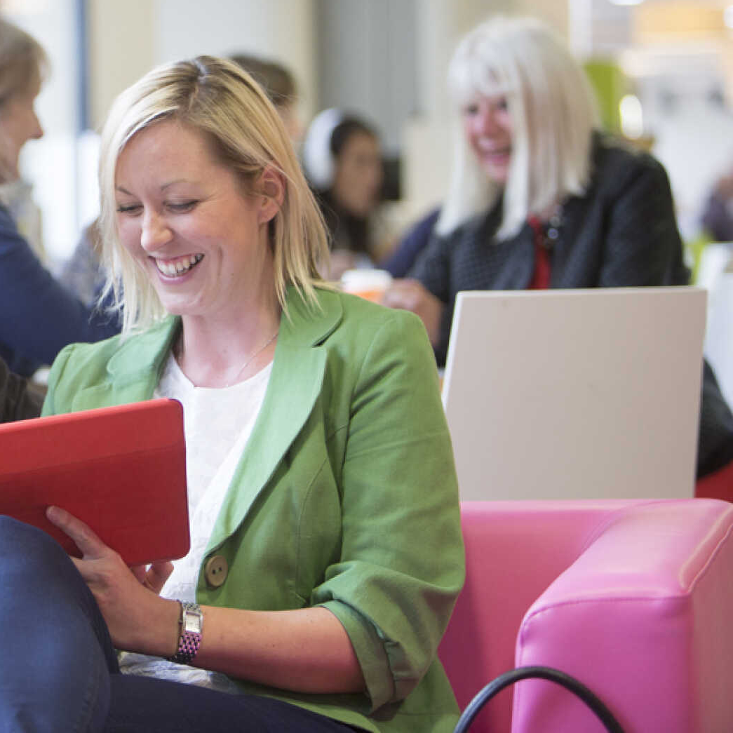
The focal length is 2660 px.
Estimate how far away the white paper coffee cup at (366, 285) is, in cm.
657.0
